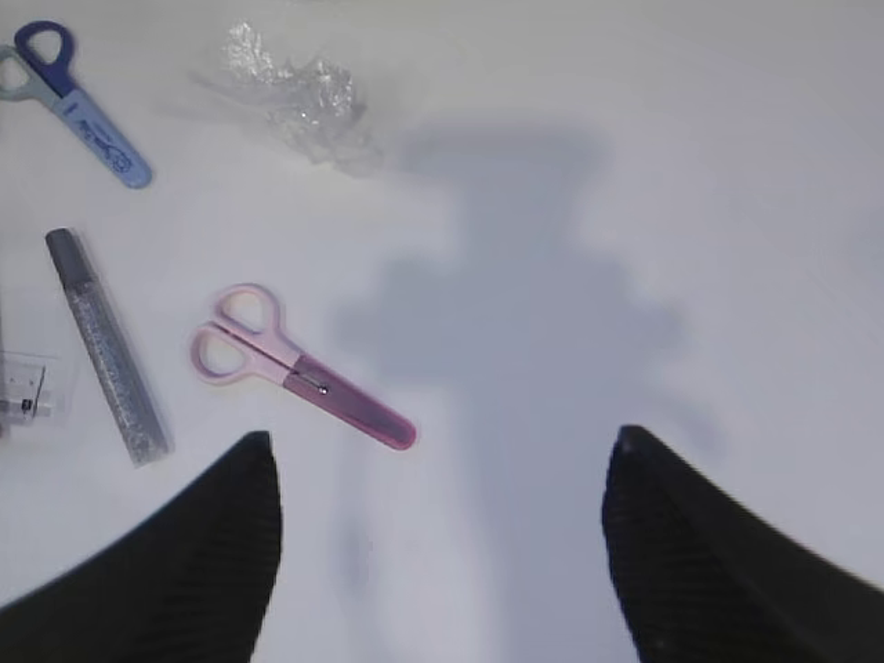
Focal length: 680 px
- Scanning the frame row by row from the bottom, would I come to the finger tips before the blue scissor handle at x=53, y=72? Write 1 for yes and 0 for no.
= 1
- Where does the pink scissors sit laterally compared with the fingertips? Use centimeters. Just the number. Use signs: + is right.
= -7.9
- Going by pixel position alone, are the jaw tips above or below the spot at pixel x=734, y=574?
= above
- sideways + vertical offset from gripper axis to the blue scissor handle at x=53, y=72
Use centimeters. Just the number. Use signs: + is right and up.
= -20.5, +3.5
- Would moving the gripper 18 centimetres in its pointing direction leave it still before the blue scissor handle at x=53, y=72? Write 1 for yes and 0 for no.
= 1
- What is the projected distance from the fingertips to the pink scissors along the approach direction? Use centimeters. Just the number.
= 19.7
